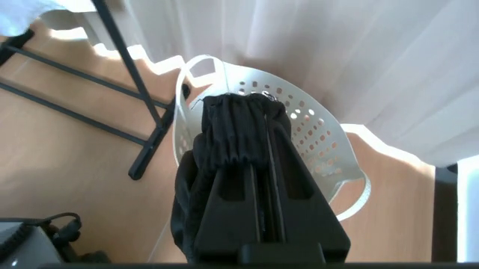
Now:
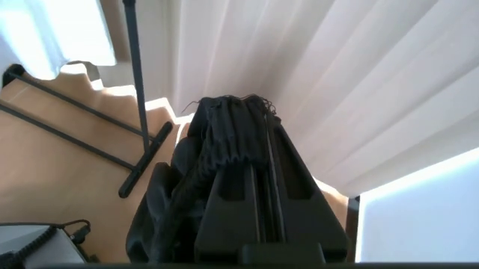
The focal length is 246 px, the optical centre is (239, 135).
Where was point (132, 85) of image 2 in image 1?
[139, 45]
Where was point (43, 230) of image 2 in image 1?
[14, 229]
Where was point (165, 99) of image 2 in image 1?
[180, 57]
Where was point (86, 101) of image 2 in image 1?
[90, 70]
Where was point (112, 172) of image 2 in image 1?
[122, 149]
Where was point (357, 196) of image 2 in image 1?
[451, 164]
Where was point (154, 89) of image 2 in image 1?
[163, 45]
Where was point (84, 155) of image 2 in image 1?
[89, 132]
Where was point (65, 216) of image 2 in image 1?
[70, 205]
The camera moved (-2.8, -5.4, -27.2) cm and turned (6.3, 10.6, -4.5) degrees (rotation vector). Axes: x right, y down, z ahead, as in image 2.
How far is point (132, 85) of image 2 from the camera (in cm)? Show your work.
Match in image 1: (139, 45)
Lens distortion: small
With the camera's turn undone = (139, 45) rotated by (-6.3, -10.6, 4.5) degrees = (93, 58)
Parallax in x = 93 - 132 = -39 px
Pixels from centre = 93 - 239 = -146 px
Depth = (focal length * move right - pixels from centre * move ahead) / parallax = (246 * (-2.8) - (-146) * (-27.2)) / (-39) = (-688.8 - 3971.2) / (-39) = -4660 / (-39) = 119.5 cm
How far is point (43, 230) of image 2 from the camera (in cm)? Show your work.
Match in image 1: (14, 229)
Lens distortion: too large to triangulate
Depth by eye ~ 66.0 cm
